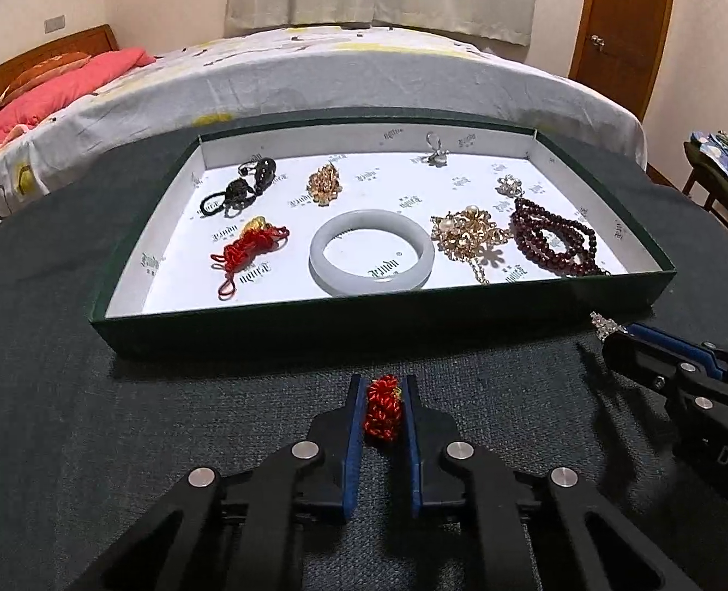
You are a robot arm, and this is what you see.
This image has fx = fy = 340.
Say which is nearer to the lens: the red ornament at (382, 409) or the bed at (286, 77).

red ornament

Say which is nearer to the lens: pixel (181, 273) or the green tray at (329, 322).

green tray at (329, 322)

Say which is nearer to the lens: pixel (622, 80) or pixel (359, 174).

pixel (359, 174)

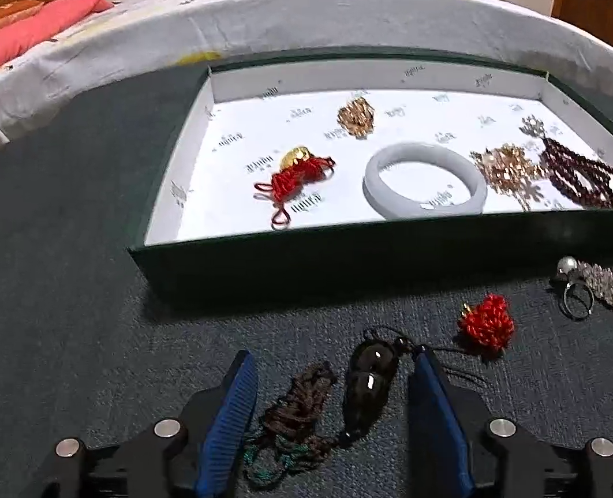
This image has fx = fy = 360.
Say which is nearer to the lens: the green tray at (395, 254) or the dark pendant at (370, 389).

dark pendant

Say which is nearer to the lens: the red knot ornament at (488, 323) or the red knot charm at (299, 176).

red knot ornament

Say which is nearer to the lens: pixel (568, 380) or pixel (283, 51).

pixel (568, 380)

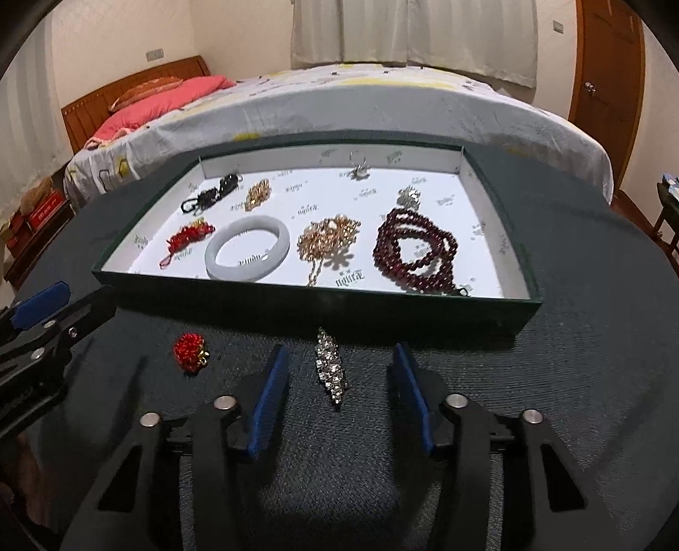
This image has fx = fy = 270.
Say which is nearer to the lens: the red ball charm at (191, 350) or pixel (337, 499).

pixel (337, 499)

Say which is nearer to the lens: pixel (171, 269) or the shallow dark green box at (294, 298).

shallow dark green box at (294, 298)

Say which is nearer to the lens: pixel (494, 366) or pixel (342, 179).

pixel (494, 366)

